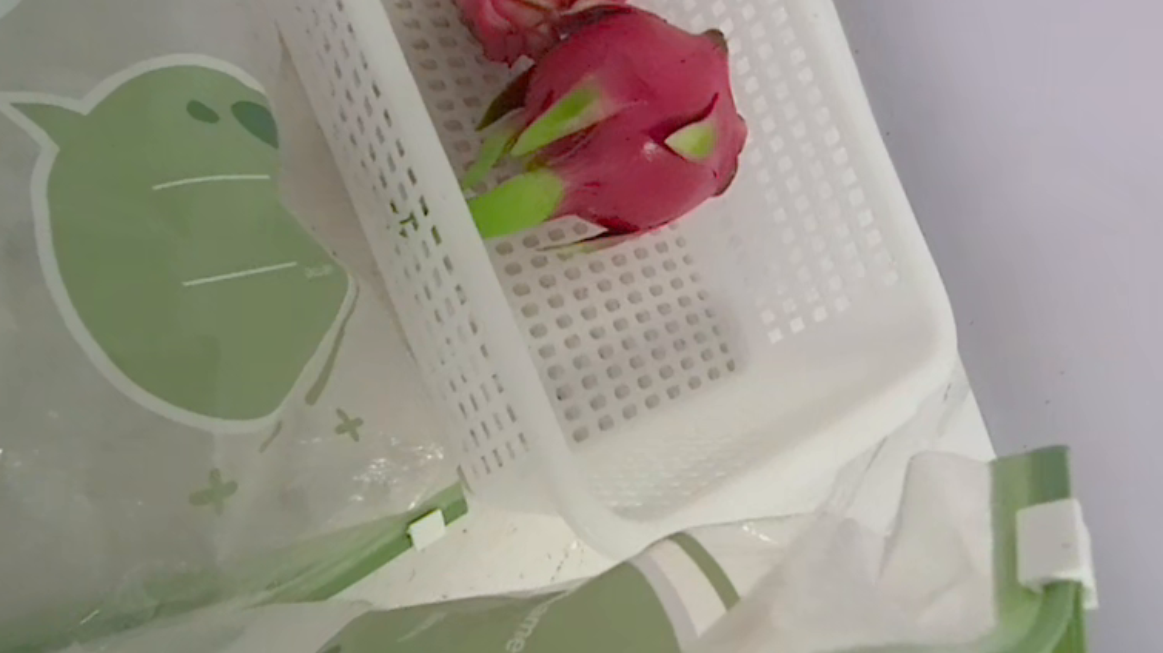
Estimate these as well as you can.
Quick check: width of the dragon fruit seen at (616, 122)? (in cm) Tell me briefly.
Around 11.0 cm across.
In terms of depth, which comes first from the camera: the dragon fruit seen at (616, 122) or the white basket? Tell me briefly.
Looks like the dragon fruit.
